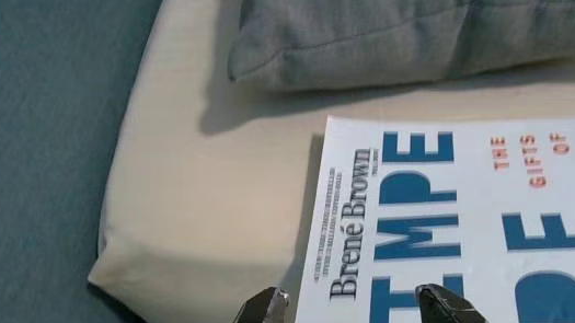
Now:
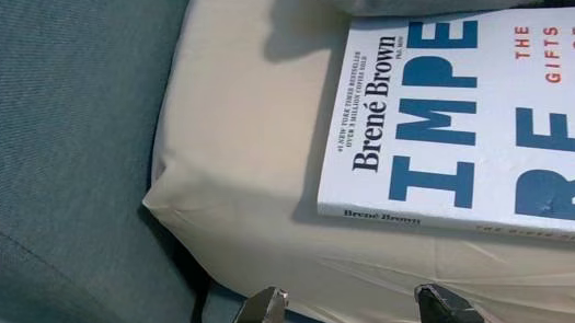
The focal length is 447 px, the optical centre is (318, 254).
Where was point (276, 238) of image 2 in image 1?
[217, 304]
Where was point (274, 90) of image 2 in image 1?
[207, 162]
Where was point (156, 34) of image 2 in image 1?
[97, 117]
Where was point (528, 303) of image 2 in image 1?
out of view
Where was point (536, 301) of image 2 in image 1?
out of view
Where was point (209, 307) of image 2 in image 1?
out of view
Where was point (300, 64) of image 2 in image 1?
[231, 135]
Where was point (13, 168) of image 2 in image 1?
out of view
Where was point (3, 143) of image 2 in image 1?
out of view
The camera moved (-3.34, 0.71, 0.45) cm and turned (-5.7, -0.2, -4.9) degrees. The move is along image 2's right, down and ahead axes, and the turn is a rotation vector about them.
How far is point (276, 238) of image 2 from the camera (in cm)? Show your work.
In image 1: (217, 304)
Lens distortion: small
Corrected for the turn = (217, 304) rotated by (5.7, 0.2, 4.9) degrees = (217, 251)
Parallax in x = 217 - 276 = -59 px
Pixels from centre = 217 - 318 = -101 px
Depth = (focal length · move right - pixels from centre · move ahead) / parallax = (447 · (-3.34) - (-101) · 0.45) / (-59) = (-1492.98 - (-45.45)) / (-59) = -1447.53 / (-59) = 24.5 cm
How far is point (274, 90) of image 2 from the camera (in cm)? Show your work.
In image 1: (207, 162)
Lens distortion: small
Corrected for the turn = (207, 162) rotated by (5.7, 0.2, 4.9) degrees = (216, 105)
Parallax in x = 216 - 274 = -58 px
Pixels from centre = 216 - 318 = -102 px
Depth = (focal length · move right - pixels from centre · move ahead) / parallax = (447 · (-3.34) - (-102) · 0.45) / (-58) = (-1492.98 - (-45.9)) / (-58) = -1447.08 / (-58) = 24.9 cm
